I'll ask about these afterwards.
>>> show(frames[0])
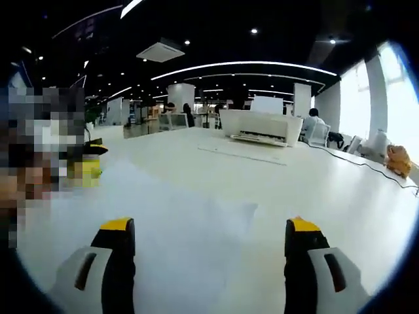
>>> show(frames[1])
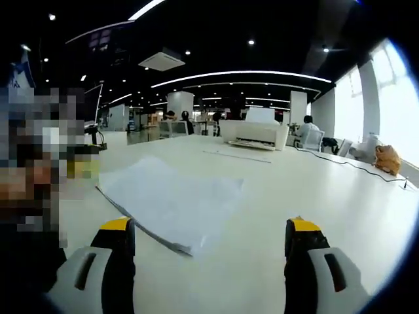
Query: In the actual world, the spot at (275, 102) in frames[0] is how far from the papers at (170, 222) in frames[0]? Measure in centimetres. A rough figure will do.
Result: 94
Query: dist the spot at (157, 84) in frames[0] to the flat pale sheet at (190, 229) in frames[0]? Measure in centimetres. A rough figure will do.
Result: 590
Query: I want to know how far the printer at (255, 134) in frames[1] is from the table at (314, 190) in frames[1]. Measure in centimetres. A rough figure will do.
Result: 58
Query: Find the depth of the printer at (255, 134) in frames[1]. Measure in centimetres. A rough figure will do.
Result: 79
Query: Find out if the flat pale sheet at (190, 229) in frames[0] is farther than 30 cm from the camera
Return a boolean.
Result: false
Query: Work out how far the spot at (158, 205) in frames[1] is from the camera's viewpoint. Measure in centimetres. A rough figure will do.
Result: 20
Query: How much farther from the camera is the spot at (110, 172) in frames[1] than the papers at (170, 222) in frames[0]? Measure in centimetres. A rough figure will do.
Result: 16
